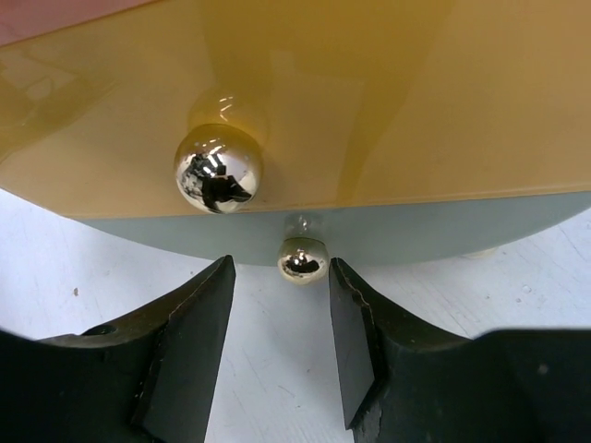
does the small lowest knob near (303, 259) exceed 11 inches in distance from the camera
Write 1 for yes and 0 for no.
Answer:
0
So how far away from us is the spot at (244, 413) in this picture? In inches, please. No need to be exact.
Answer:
8 inches
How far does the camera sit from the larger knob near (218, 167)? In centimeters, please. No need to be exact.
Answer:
9 centimeters
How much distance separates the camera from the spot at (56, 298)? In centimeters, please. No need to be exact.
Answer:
28 centimeters
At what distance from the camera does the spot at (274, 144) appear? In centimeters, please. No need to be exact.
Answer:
9 centimeters
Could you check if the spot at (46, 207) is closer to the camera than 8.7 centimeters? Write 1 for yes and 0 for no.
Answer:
0
